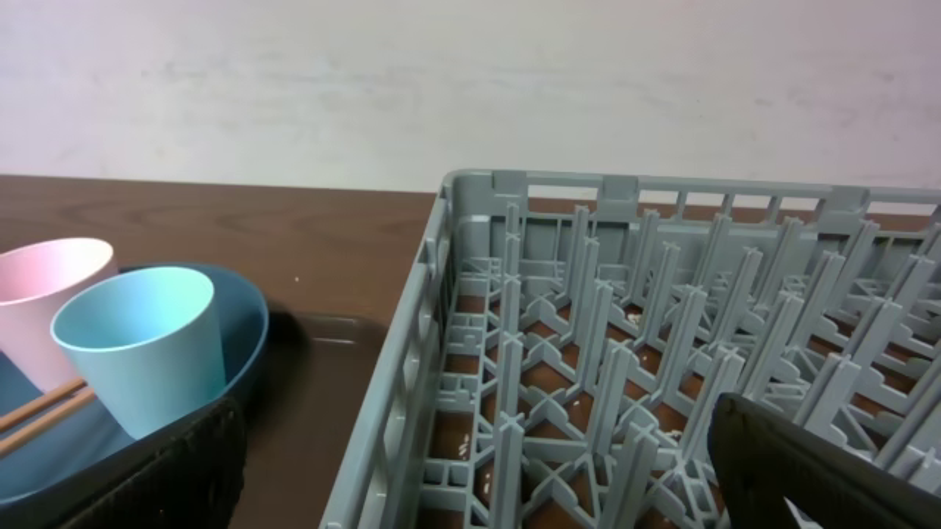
the light blue cup separation from fingertips ... 270 mm
L/R of the brown tray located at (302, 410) w.r.t. gripper ... Left
sensor-to-brown tray distance ... 308 mm
